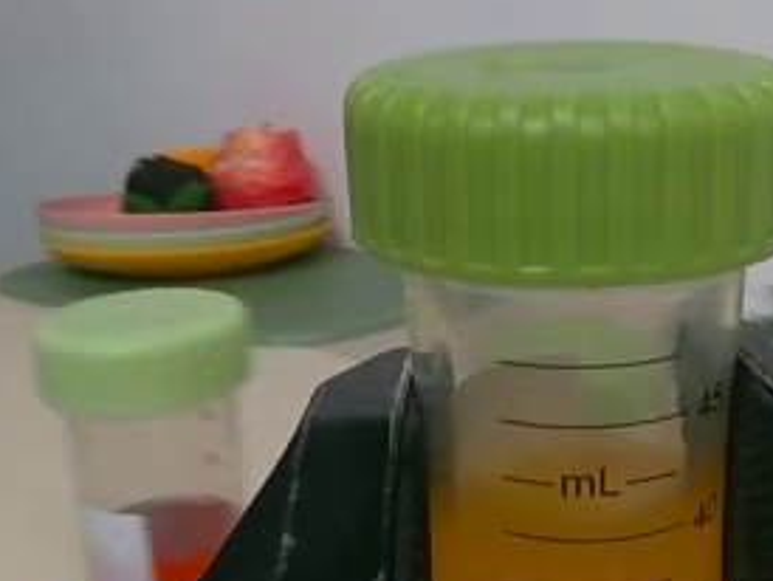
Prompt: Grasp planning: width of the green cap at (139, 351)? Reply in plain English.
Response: In reality, the green cap at (139, 351) is 3.3 cm wide.

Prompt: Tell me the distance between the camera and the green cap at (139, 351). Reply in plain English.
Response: In camera coordinates, the green cap at (139, 351) has a depth of 17.1 cm.

